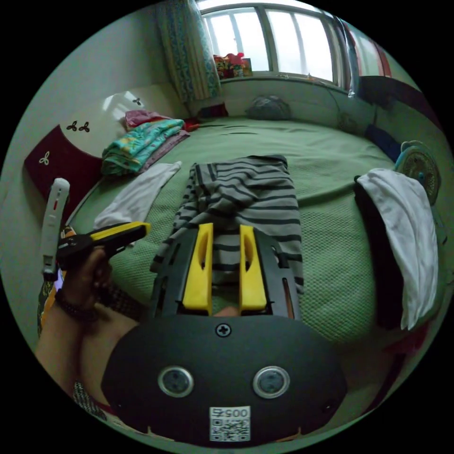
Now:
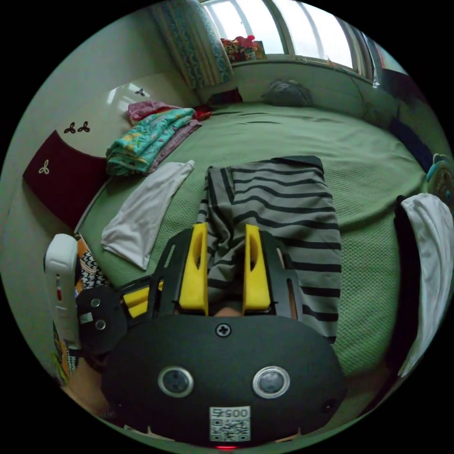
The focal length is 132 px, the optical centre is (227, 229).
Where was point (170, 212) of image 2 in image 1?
[159, 198]
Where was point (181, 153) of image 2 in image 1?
[170, 157]
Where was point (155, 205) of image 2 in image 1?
[146, 194]
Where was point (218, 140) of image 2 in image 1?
[202, 147]
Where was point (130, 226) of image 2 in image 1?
[122, 212]
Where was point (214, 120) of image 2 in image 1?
[201, 131]
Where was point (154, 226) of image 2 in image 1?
[144, 210]
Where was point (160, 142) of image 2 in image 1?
[152, 147]
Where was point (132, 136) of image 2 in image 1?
[128, 139]
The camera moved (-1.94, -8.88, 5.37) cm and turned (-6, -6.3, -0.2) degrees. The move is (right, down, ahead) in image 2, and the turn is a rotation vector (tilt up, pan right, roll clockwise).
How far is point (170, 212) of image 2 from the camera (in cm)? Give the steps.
In image 1: (159, 198)
Lens distortion: too large to triangulate
Depth by eye ≈ 32.4 cm
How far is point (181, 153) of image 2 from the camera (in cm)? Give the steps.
In image 1: (170, 157)
Lens distortion: too large to triangulate
Depth by eye ≈ 52.9 cm
